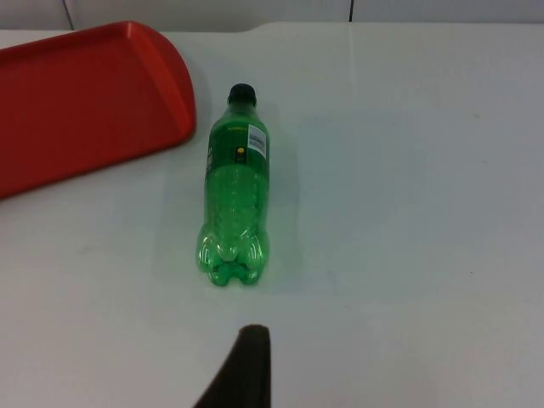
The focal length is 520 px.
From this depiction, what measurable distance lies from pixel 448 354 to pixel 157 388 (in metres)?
0.229

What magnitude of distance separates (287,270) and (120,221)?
172 millimetres

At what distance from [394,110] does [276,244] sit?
0.239 meters

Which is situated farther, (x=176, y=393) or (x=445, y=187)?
(x=445, y=187)

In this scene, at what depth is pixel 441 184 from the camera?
53.1 cm

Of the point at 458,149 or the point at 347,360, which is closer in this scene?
the point at 347,360

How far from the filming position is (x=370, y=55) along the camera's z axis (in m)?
0.677

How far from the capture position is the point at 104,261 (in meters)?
0.475

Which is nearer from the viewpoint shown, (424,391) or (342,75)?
(424,391)

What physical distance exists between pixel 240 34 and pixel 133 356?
18.65 inches

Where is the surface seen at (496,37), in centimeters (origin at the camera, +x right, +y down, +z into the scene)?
(30.2, -24.3, 70.0)

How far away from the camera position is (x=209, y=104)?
2.025 ft

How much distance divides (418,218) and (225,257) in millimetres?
200

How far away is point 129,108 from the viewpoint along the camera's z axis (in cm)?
60.7

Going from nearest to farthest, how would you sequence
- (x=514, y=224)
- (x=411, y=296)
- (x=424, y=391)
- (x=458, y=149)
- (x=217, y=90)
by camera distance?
(x=424, y=391) < (x=411, y=296) < (x=514, y=224) < (x=458, y=149) < (x=217, y=90)

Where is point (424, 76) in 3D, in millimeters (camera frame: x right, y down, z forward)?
(190, -177, 648)

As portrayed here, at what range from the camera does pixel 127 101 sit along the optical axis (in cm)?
61.6

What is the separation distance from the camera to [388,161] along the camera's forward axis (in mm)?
553

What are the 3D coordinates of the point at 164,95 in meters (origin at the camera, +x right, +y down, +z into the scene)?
(-0.126, -0.147, 0.617)

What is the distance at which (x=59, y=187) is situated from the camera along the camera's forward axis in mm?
535

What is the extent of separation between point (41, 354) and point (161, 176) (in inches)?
8.25

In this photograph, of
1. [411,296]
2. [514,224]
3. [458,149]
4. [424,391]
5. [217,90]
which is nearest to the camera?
[424,391]

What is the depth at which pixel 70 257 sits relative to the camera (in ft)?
1.570
